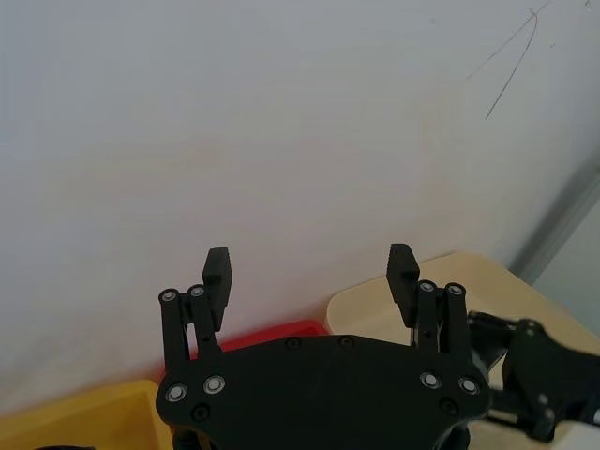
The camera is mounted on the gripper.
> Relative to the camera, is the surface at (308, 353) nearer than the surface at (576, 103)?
yes
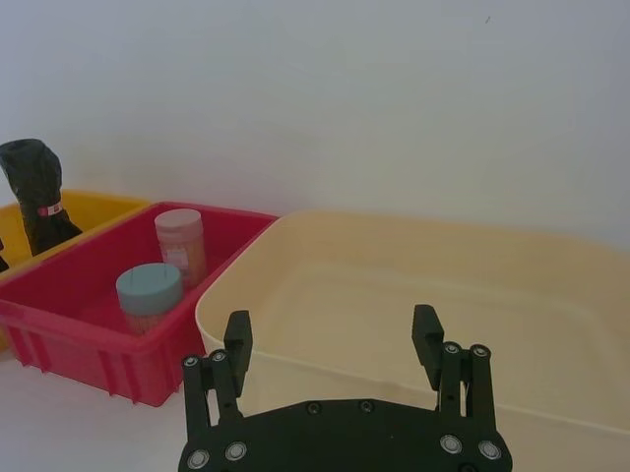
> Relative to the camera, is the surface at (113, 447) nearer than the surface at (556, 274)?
yes
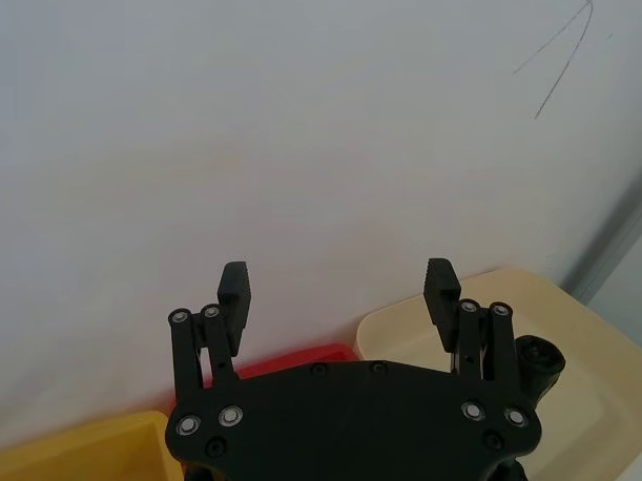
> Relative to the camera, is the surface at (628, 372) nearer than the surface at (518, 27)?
no
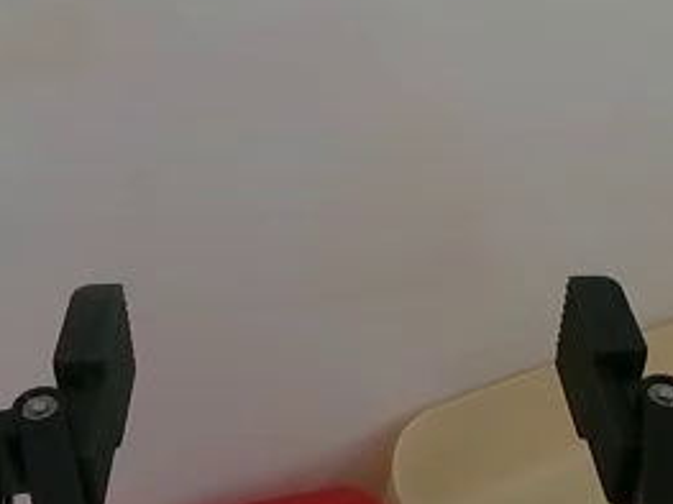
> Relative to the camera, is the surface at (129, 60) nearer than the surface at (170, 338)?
yes
